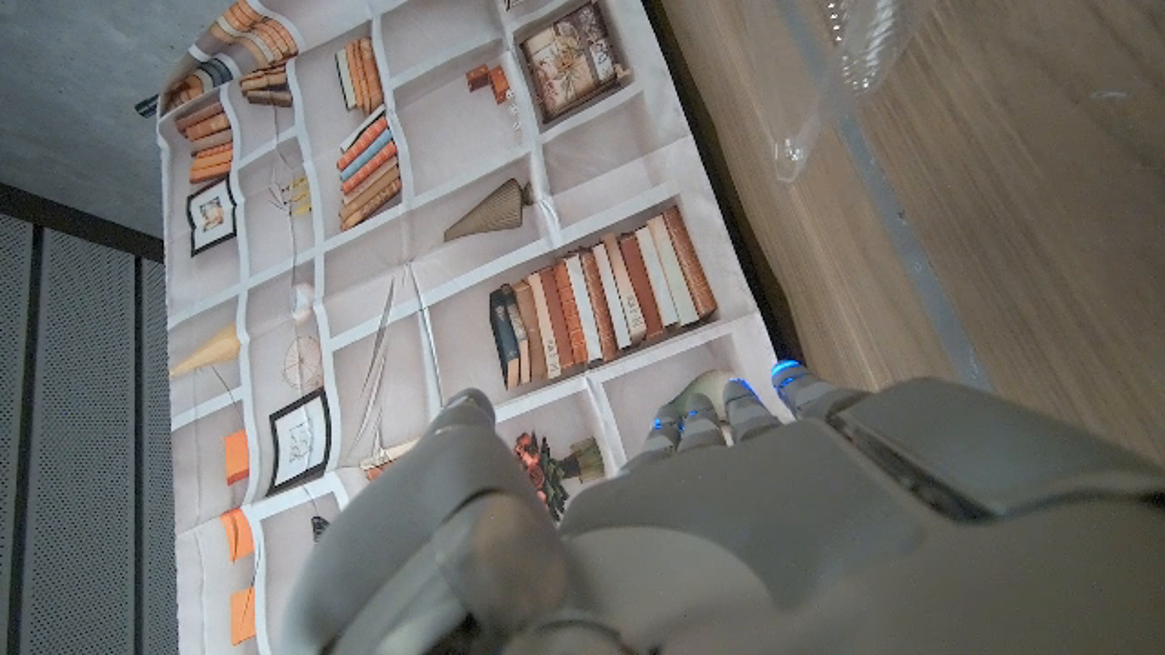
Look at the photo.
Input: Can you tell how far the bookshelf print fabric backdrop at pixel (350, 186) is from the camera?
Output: 63 centimeters.
